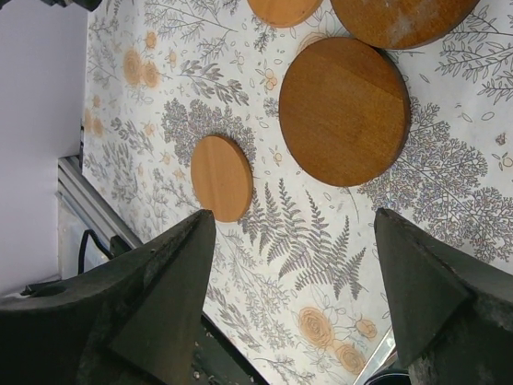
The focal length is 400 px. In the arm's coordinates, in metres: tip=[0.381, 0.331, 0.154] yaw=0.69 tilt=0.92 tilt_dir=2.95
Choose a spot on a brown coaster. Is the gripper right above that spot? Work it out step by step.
Brown coaster: pixel (343, 94)
Where the gripper would land: (441, 159)
Gap right in the image ≈ -0.069 m
Gap up in the image ≈ 0.042 m
Image right, in the arm's axes = (cos(yaw), sin(yaw)) = (cos(0.69), sin(0.69)) = (0.771, 0.637)
Image up, in the arm's axes = (-sin(yaw), cos(yaw)) = (-0.637, 0.771)
Move = gap right × image right + gap up × image up = -0.069 × (0.771, 0.637) + 0.042 × (-0.637, 0.771) = (-0.080, -0.012) m
New position = tip + move = (0.381, 0.331) + (-0.080, -0.012) = (0.301, 0.319) m
Length of the move = √((-0.080)² + (-0.012)²) = 0.081 m
Lined up (within 0.02 m)? 0.081 ≥ 0.02, so no
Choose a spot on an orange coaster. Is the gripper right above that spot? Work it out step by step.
Orange coaster: pixel (220, 173)
Where the gripper would land: (441, 159)
Gap right in the image ≈ -0.217 m
Gap up in the image ≈ -0.039 m
Image right, in the arm's axes = (cos(yaw), sin(yaw)) = (cos(0.69), sin(0.69)) = (0.771, 0.637)
Image up, in the arm's axes = (-sin(yaw), cos(yaw)) = (-0.637, 0.771)
Move = gap right × image right + gap up × image up = -0.217 × (0.771, 0.637) + (-0.039) × (-0.637, 0.771) = (-0.142, -0.168) m
New position = tip + move = (0.381, 0.331) + (-0.142, -0.168) = (0.239, 0.163) m
Length of the move = √((-0.142)² + (-0.168)²) = 0.220 m
Lined up (within 0.02 m)? 0.220 ≥ 0.02, so no
